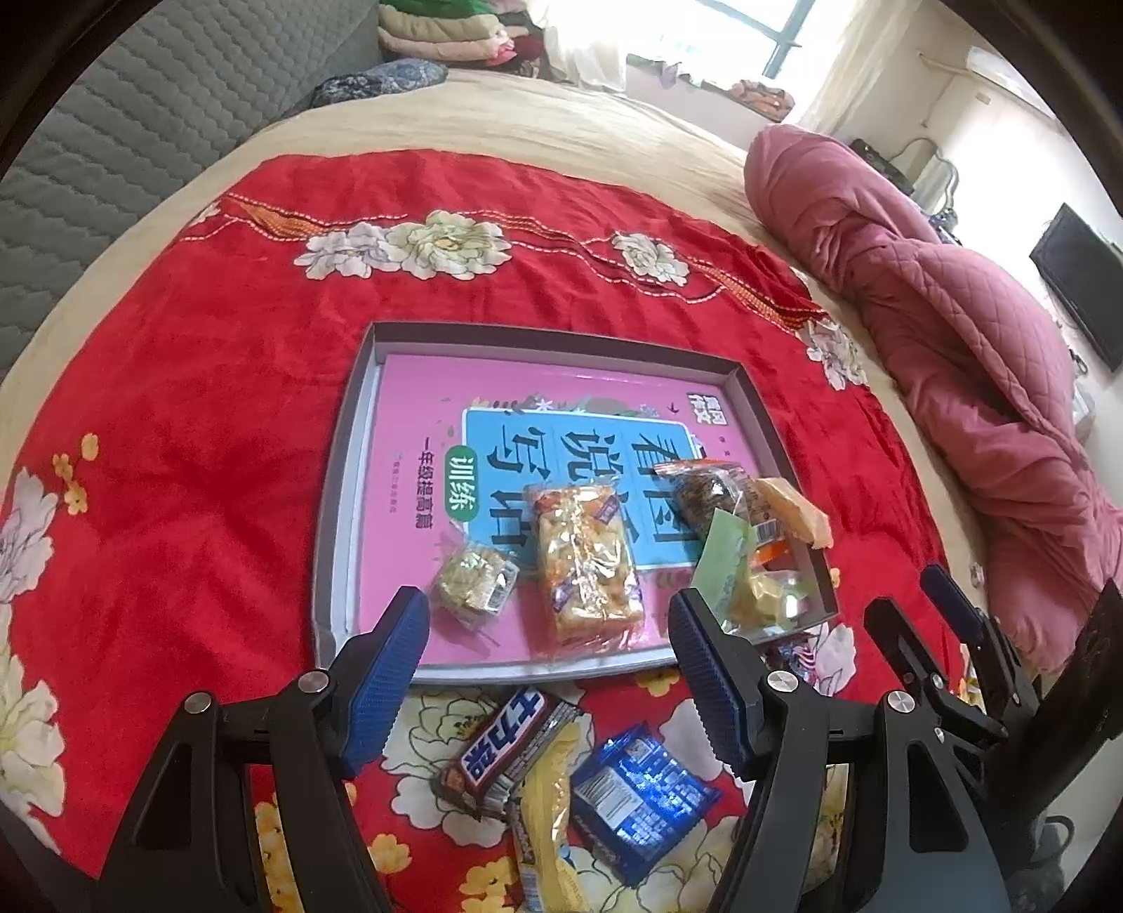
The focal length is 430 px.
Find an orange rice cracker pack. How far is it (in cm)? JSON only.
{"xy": [587, 569], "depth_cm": 20.7}
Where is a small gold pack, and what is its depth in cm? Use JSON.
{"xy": [474, 580], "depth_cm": 19.7}
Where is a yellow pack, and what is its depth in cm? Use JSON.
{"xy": [548, 822], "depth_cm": 15.2}
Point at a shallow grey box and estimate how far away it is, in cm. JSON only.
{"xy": [344, 450], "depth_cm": 22.5}
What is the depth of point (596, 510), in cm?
22.6
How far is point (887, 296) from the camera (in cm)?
52.4
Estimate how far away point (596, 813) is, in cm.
15.7
